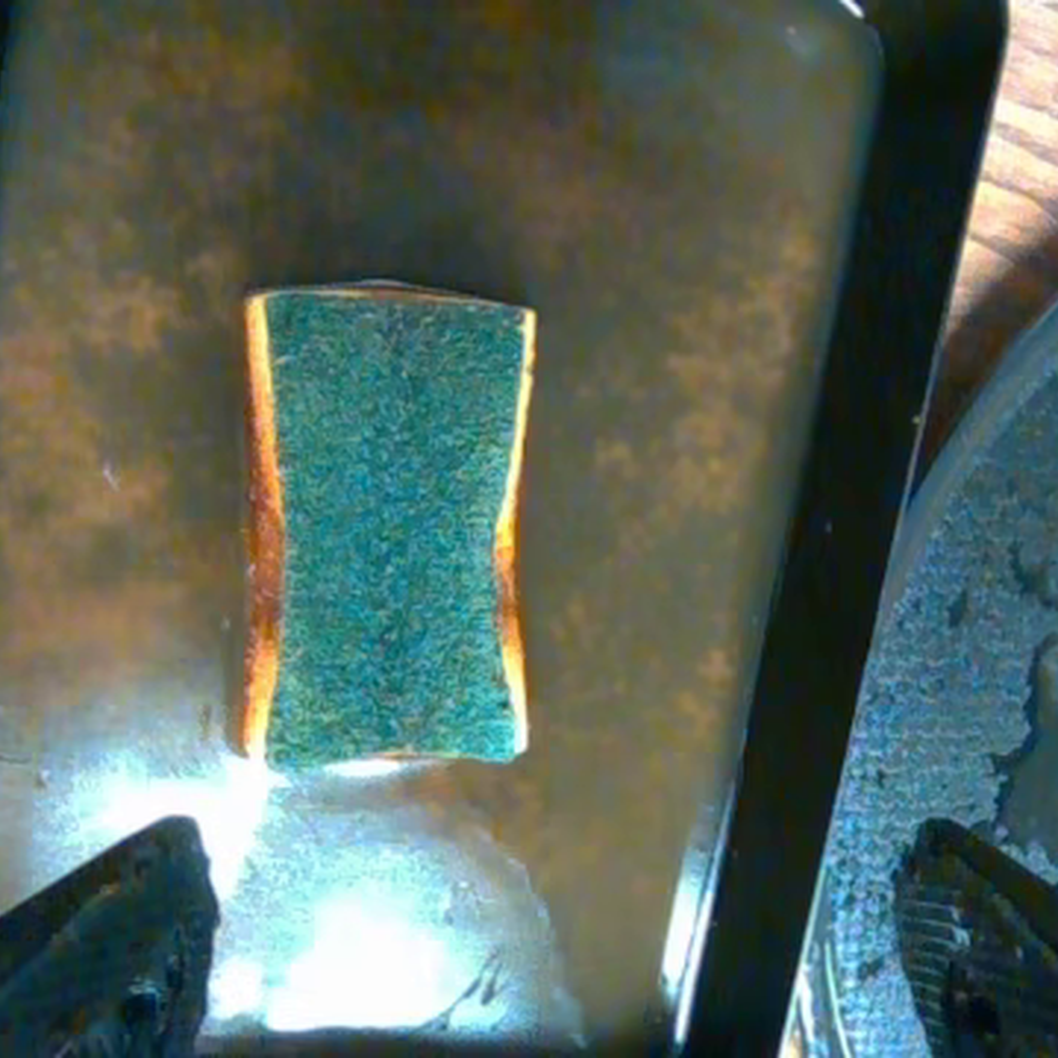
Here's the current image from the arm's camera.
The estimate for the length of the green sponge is 85 mm.
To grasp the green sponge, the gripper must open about 48 mm.
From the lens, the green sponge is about 168 mm away.
